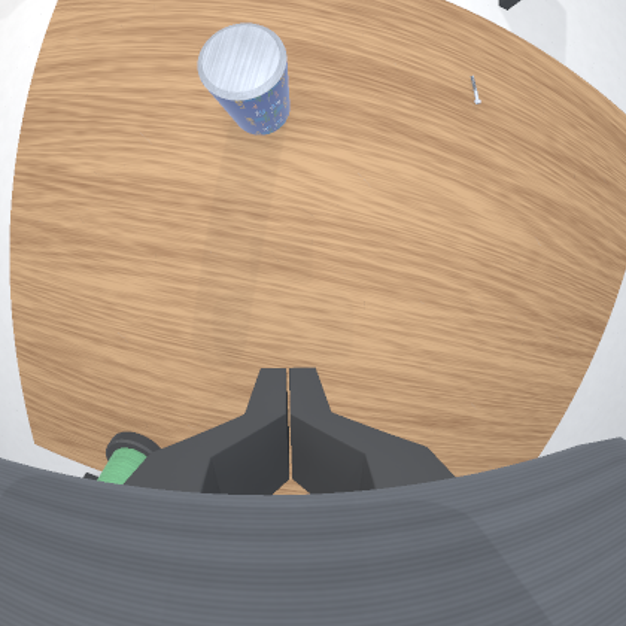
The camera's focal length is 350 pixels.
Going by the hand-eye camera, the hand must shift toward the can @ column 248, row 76 up.
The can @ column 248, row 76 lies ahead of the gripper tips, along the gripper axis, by 5 inches.
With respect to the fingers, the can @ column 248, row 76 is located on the left.
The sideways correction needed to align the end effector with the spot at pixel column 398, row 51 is 4 inches to the right.
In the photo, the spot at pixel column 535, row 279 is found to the right of the gripper.
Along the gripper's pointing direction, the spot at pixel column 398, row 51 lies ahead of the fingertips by 10 inches.
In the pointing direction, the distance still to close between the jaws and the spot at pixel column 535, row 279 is 10 inches.
